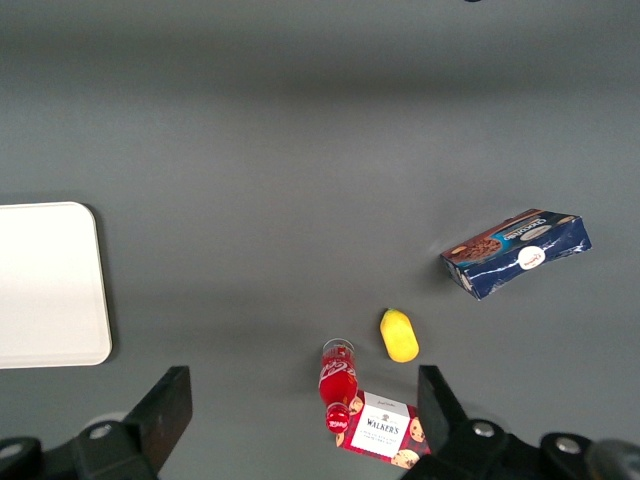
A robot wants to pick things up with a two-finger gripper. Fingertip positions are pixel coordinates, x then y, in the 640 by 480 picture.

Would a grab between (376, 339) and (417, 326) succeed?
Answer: Yes

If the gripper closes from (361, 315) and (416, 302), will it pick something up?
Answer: No

